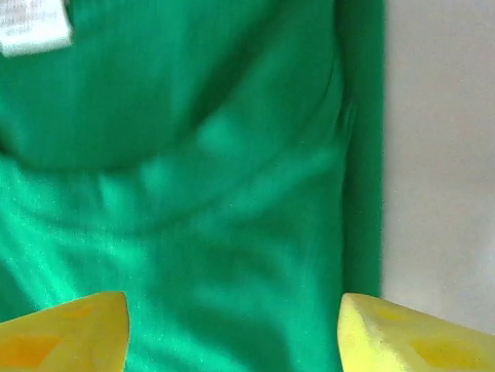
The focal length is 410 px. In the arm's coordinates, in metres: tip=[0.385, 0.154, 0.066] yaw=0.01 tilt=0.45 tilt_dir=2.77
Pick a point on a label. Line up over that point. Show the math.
Label: pixel (28, 3)
Spot straight below the gripper: (279, 247)
Gap right in the image: about -0.085 m
Gap up in the image: about 0.073 m
Image right, in the arm's axes = (cos(yaw), sin(yaw)) = (cos(0.01), sin(0.01)) = (1.000, 0.010)
Image up, in the arm's axes = (-sin(yaw), cos(yaw)) = (-0.010, 1.000)
Move = gap right * image right + gap up * image up = -0.085 * (1.000, 0.010) + 0.073 * (-0.010, 1.000) = (-0.086, 0.072) m
Target = tip + move = (0.385, 0.154) + (-0.086, 0.072) = (0.299, 0.226) m
Distance to move = sqrt((-0.086)^2 + 0.072^2) = 0.112 m
Lined up before the move (within 0.02 m)? 0.112 >= 0.02, so no
